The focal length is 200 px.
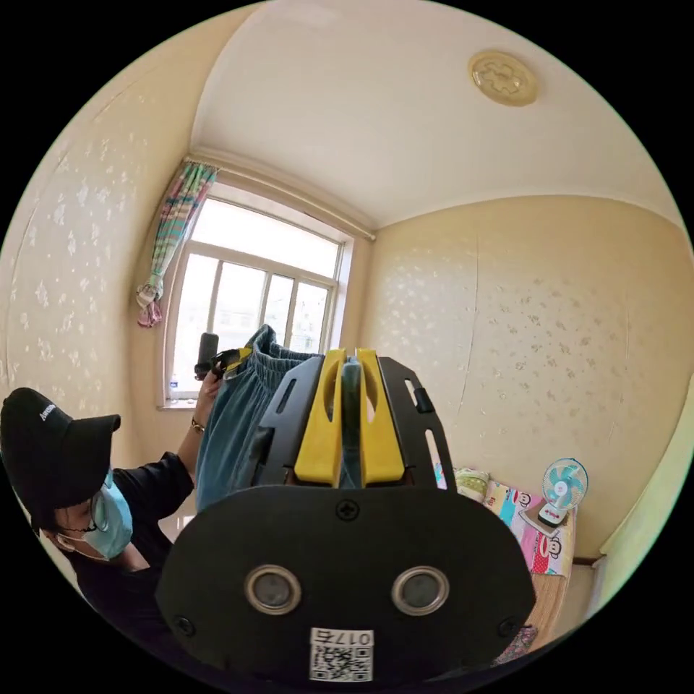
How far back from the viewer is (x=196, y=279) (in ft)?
5.21

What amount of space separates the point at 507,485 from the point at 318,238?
3.41m

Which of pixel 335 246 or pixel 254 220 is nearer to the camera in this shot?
pixel 254 220

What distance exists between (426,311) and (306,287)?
1.44 meters

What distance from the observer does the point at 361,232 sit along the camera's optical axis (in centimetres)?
241.8

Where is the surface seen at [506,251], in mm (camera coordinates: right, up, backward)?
(1347, 894, -1286)

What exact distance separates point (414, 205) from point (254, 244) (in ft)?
6.11

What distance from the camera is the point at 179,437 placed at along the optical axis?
1.41m

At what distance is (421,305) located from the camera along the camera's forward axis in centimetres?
199.8

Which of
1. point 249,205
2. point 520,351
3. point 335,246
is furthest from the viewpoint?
point 335,246

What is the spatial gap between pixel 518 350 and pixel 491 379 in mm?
321

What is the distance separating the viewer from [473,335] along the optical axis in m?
1.57

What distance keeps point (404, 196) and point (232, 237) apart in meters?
1.93

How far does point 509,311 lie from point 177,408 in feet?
9.74

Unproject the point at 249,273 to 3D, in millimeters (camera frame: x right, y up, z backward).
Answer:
(-1061, 885, -1932)

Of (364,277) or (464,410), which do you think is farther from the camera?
(364,277)

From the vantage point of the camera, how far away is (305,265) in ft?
7.72

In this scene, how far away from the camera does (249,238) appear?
188.9cm

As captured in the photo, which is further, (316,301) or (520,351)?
(316,301)

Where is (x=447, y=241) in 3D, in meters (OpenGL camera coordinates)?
(1.006, 1.166, -1.746)

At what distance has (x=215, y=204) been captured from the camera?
1.57 metres

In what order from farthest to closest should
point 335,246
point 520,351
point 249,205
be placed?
point 335,246 > point 249,205 > point 520,351

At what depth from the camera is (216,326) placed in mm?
1771
